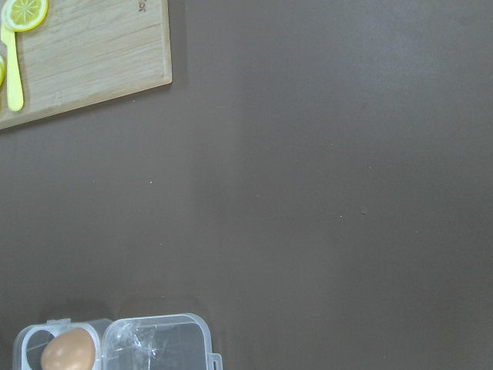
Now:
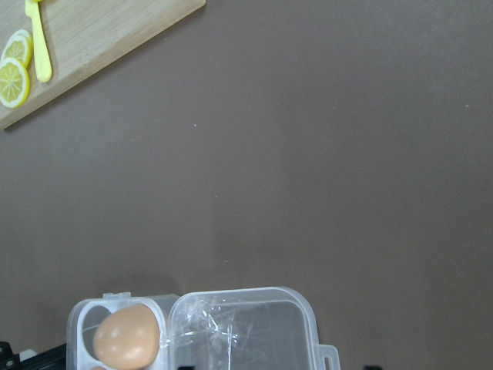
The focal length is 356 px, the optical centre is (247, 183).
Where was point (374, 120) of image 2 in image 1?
[279, 211]
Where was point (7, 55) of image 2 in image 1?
out of view
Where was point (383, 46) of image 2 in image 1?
[293, 159]
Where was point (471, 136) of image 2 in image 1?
[336, 238]
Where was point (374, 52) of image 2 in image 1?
[287, 161]
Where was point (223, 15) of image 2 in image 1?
[182, 97]
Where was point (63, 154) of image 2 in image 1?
[24, 177]
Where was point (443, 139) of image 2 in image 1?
[319, 235]
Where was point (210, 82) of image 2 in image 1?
[165, 149]
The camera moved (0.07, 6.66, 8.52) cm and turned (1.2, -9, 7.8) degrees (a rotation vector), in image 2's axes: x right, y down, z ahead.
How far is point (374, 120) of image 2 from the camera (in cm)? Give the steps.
Same point in image 1: (279, 211)
Lens distortion: small
With the camera's turn undone = (279, 211) rotated by (-1.2, 9, -7.8) degrees = (341, 211)
Disparity in y = 211 - 120 = 91 px
Pixels from centre = 211 - 183 = 28 px
Depth = (focal length · move down - pixels from centre · move ahead) / disparity = (356 · 6.66 - 28 · 8.52) / 91 = (2370.96 - 238.56) / 91 = 2132.4 / 91 = 23.4 cm
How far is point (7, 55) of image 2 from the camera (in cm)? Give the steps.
Same point in image 1: out of view, so can't triangulate
Estimated depth ≈ 42.5 cm
